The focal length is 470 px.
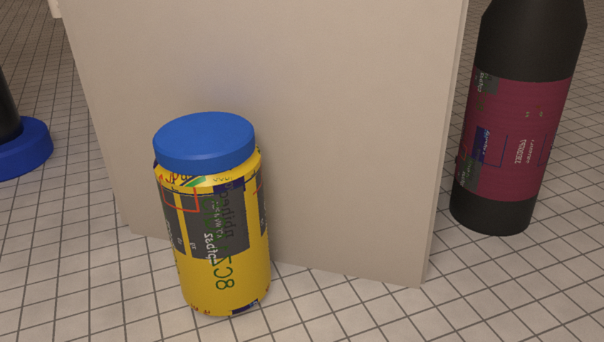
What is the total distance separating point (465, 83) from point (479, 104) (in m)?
0.385

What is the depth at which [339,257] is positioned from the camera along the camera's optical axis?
15.28 inches

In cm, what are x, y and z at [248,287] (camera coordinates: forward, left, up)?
(35.0, 4.0, -8.7)

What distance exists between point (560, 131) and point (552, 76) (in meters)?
0.290

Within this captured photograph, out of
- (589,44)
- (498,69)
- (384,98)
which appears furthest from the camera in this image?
(589,44)

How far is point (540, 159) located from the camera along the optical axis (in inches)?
15.47

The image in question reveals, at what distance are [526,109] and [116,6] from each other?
314mm

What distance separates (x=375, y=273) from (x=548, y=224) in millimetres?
187

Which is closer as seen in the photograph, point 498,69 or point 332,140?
point 332,140

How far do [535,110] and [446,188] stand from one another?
0.154 meters

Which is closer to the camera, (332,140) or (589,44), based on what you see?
(332,140)

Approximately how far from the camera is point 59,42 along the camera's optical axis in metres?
1.003

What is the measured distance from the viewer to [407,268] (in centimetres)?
37.3

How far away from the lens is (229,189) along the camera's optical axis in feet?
0.983

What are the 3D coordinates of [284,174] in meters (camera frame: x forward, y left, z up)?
(0.360, 0.013, -0.003)

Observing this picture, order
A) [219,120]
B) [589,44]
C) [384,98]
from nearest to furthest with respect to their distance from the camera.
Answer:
[384,98] < [219,120] < [589,44]

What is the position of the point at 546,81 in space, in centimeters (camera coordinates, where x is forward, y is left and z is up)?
(35.2, -18.4, 6.7)

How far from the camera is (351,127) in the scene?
0.322 m

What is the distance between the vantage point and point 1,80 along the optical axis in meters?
0.525

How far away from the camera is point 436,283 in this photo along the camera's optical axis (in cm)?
38.6

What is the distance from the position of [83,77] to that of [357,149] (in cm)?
22.9

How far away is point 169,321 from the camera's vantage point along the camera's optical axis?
1.180 ft

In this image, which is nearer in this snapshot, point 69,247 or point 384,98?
point 384,98
